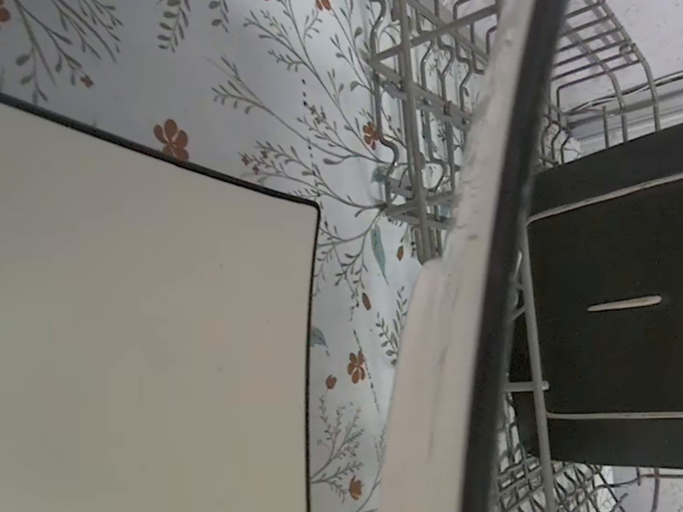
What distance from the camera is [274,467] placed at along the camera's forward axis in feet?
0.895

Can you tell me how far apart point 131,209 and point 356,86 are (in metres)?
0.176

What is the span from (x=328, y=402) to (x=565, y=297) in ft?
0.663

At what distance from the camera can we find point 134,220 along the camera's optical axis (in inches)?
9.52

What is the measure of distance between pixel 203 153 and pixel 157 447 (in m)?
0.116

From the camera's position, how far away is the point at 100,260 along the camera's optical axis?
228 mm

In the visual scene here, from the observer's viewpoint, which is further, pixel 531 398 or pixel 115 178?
pixel 531 398

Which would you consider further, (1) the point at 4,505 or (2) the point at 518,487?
(2) the point at 518,487

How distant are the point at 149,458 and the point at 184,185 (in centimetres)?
10.3

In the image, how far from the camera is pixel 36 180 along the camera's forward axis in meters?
0.217

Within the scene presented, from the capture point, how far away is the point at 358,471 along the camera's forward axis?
1.041ft

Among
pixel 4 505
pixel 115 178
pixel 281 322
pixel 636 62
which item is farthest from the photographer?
pixel 636 62

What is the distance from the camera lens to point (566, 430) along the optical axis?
412 mm

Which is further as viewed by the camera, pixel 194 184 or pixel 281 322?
pixel 281 322

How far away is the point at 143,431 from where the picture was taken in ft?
0.745

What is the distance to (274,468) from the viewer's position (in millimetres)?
273

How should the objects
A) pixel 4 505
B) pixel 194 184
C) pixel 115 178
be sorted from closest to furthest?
pixel 4 505 < pixel 115 178 < pixel 194 184

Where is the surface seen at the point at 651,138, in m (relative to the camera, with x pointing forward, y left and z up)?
(0.389, -0.203, 0.071)

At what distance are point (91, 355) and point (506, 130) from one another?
0.189 m

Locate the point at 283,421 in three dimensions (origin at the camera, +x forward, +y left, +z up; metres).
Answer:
(0.282, 0.026, -0.073)

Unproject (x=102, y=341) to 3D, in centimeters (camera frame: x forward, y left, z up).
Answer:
(22.2, 8.2, -3.0)

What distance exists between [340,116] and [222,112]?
0.088 metres

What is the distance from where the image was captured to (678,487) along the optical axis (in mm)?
696
